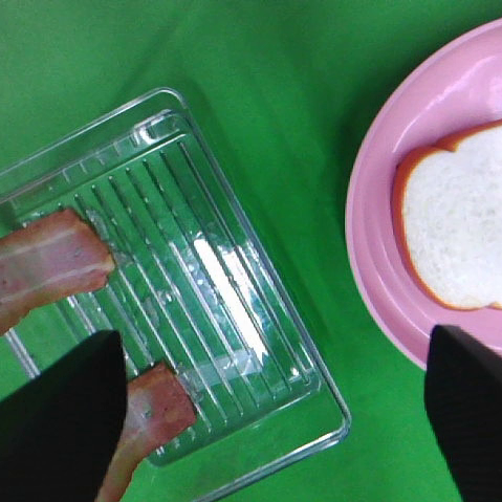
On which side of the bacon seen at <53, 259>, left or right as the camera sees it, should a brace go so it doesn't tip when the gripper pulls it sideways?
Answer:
right
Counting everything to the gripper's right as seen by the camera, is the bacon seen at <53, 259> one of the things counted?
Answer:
no
